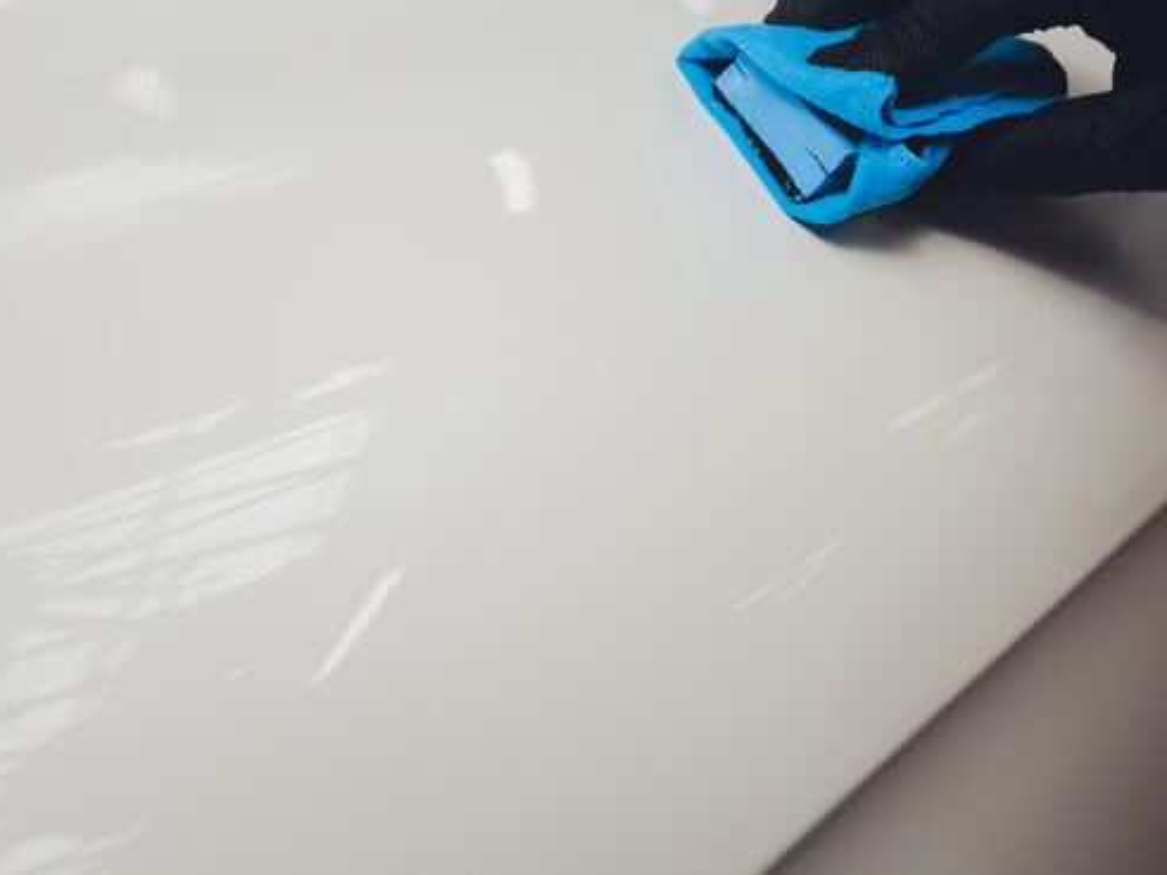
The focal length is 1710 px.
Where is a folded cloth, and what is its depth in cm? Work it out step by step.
Position in the image: (849, 115)
Endpoints: (707, 110), (1054, 101)
Size in pixels = √((1054 - 707)² + (110 - 101)²) = 347 px
True size ≈ 9.0 cm
Depth = focal length · true size / size in pixels = 1710 · 9.0 / 347 = 44.4 cm
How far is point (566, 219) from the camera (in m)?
0.396
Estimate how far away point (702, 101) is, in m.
0.446
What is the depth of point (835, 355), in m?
0.403
